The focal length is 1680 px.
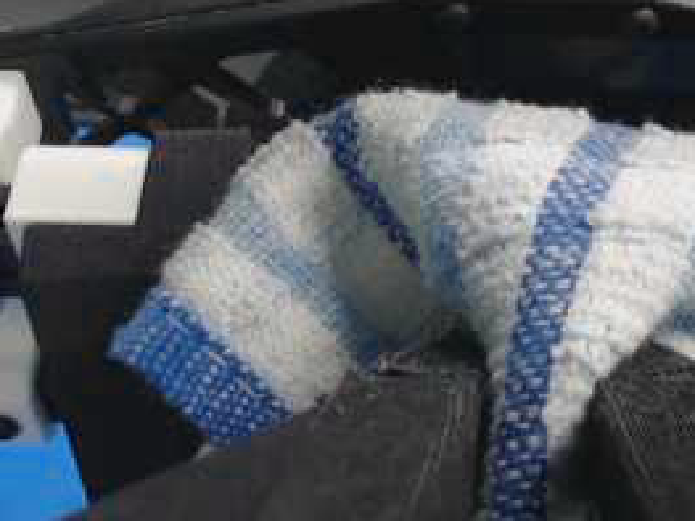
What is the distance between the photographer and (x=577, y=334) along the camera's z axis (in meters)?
0.135

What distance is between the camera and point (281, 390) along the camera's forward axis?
0.168 m

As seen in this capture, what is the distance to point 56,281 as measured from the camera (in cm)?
20.7

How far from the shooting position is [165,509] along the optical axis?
0.107 metres

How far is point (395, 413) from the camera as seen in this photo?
0.128 m

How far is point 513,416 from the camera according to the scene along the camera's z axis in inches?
5.26

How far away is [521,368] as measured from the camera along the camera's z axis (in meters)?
0.134

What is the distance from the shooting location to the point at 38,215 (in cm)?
21.1

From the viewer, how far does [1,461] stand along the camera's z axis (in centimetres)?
52.5
